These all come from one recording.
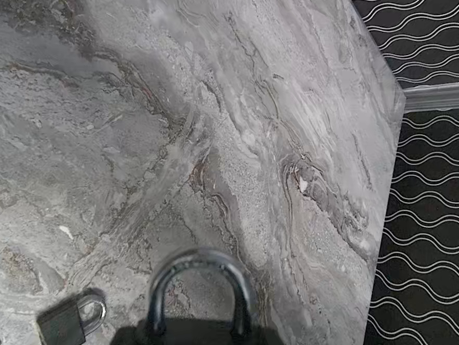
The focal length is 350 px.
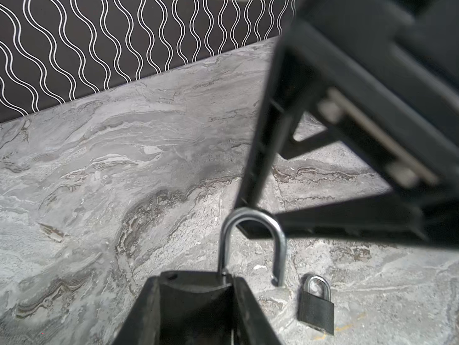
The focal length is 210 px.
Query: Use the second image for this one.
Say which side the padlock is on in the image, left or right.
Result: right
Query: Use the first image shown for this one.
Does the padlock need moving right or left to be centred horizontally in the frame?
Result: right
